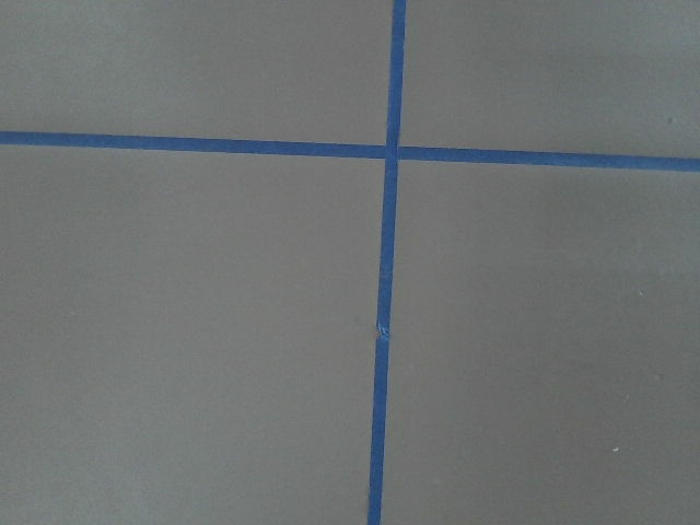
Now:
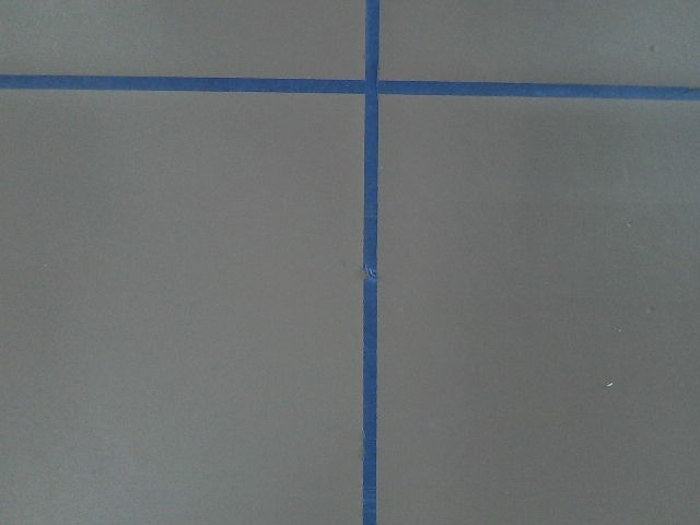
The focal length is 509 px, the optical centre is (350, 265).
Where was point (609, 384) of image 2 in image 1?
[615, 449]
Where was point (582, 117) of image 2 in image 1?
[597, 186]
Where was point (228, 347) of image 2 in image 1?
[243, 398]
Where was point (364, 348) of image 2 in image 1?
[375, 404]
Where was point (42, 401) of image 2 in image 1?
[65, 442]
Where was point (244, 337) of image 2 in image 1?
[259, 389]
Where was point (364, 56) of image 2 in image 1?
[385, 122]
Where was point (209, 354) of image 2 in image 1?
[225, 404]
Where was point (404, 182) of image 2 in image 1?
[419, 244]
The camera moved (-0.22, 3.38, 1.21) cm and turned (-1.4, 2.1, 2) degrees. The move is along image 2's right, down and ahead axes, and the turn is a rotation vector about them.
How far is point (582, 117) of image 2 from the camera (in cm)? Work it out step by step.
Same point in image 1: (597, 186)
Lens distortion: small
With the camera's turn undone = (597, 186) rotated by (1.4, -2.1, -2) degrees = (572, 166)
Parallax in y = 166 − 117 = 49 px
Pixels from centre = 166 − 265 = -99 px
Depth = (focal length × move down − pixels from centre × move ahead) / parallax = (509 × 3.38 − (-99) × 1.21) / 49 = (1720.42 − (-119.79)) / 49 = 1840.21 / 49 = 37.6 cm
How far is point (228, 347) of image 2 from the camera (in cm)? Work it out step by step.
Same point in image 1: (243, 398)
Lens distortion: small
With the camera's turn undone = (243, 398) rotated by (1.4, -2.1, -2) degrees = (229, 390)
Parallax in y = 390 − 347 = 43 px
Pixels from centre = 390 − 265 = 125 px
Depth = (focal length × move down − pixels from centre × move ahead) / parallax = (509 × 3.38 − 125 × 1.21) / 43 = (1720.42 − 151.25) / 43 = 1569.17 / 43 = 36.5 cm
